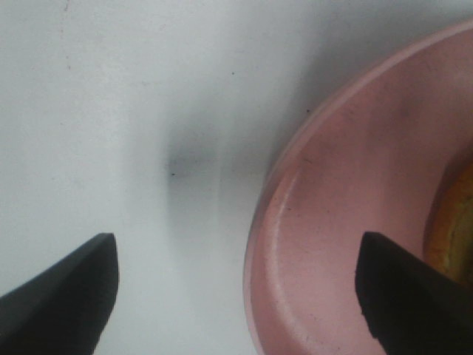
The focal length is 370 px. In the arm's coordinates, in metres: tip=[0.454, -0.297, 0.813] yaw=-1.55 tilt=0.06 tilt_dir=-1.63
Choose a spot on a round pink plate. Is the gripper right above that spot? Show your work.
Round pink plate: at (347, 199)
Where the gripper would land: (227, 190)
Gap right in the image ~ 0.054 m
Gap up in the image ~ -0.002 m
Image right, in the arm's axes = (cos(yaw), sin(yaw)) = (cos(-1.55), sin(-1.55)) = (0.021, -1.000)
Image up, in the arm's axes = (-sin(yaw), cos(yaw)) = (1.000, 0.021)
Move = gap right * image right + gap up * image up = 0.054 * (0.021, -1.000) + (-0.002) * (1.000, 0.021) = (-0.001, -0.054) m
New position = tip + move = (0.454, -0.297) + (-0.001, -0.054) = (0.453, -0.351) m
Length of the move = sqrt((-0.001)**2 + (-0.054)**2) = 0.054 m
Lined up (within 0.02 m)? 0.054 >= 0.02, so no
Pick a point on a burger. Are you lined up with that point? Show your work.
Burger: at (452, 222)
Where the gripper would land: (227, 190)
Gap right in the image ~ 0.090 m
Gap up in the image ~ -0.003 m
Image right, in the arm's axes = (cos(yaw), sin(yaw)) = (cos(-1.55), sin(-1.55)) = (0.021, -1.000)
Image up, in the arm's axes = (-sin(yaw), cos(yaw)) = (1.000, 0.021)
Move = gap right * image right + gap up * image up = 0.090 * (0.021, -1.000) + (-0.003) * (1.000, 0.021) = (-0.001, -0.090) m
New position = tip + move = (0.454, -0.297) + (-0.001, -0.090) = (0.453, -0.387) m
Length of the move = sqrt((-0.001)**2 + (-0.090)**2) = 0.090 m
Lined up (within 0.02 m)? 0.090 >= 0.02, so no
